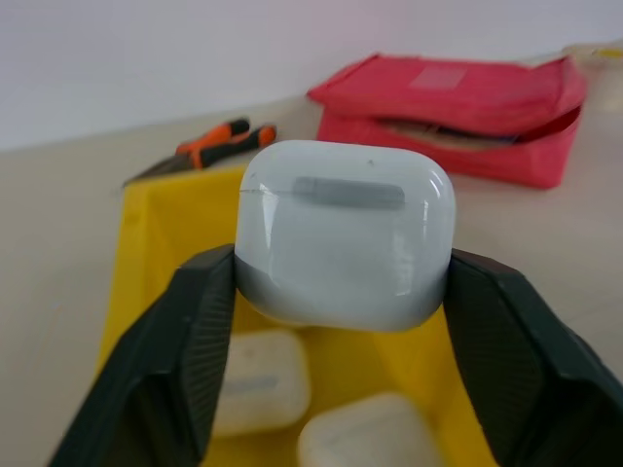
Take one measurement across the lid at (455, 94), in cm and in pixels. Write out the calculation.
True span ≈ 22.6 cm
Opposite edges: (309, 92), (584, 97)
Span in the image = √((584 − 309)² + (97 − 92)²) = 275 px
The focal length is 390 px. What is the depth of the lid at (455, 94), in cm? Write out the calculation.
Distance from the camera = focal length × true span / span in the image = 390 × 22.6 / 275 = 32.1 cm
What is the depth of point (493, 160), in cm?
29.7
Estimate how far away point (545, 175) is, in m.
0.292
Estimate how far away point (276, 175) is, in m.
0.089
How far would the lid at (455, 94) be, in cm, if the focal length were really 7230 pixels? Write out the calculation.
Distance from the camera = focal length × true span / span in the image = 7230 × 22.6 / 275 = 594.2 cm
